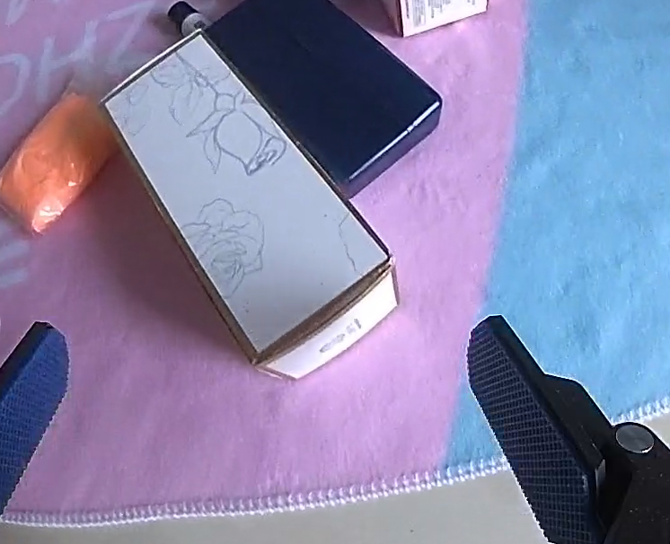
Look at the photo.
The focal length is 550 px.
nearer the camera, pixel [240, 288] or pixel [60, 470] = Pixel [240, 288]
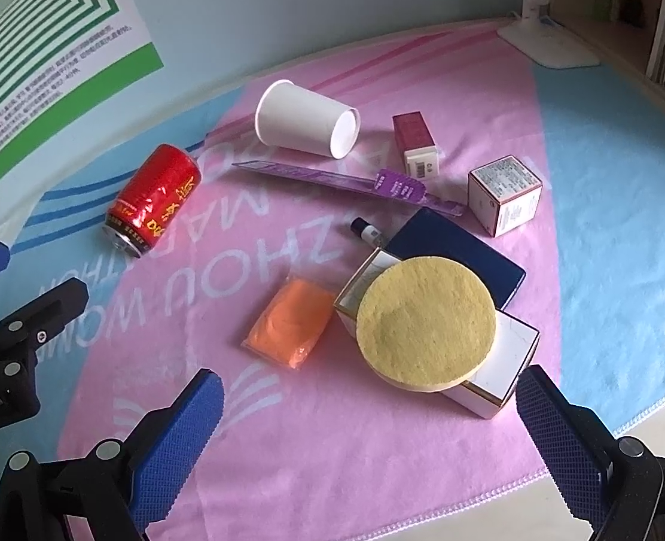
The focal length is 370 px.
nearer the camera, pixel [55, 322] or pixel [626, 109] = Pixel [55, 322]
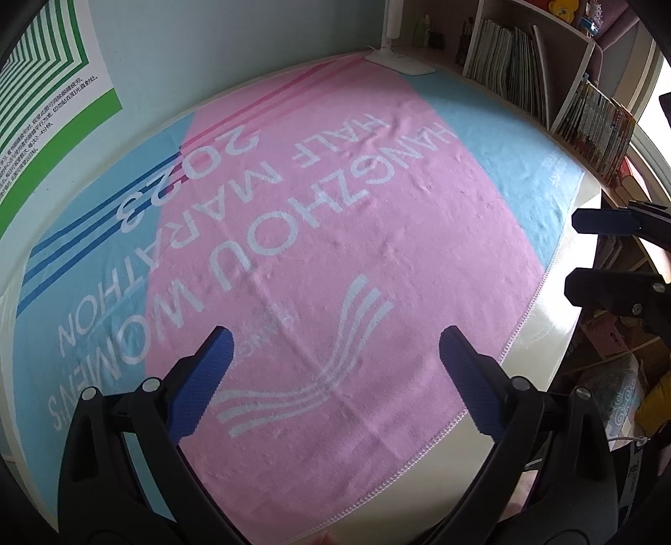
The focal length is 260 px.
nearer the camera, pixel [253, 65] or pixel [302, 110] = Pixel [302, 110]
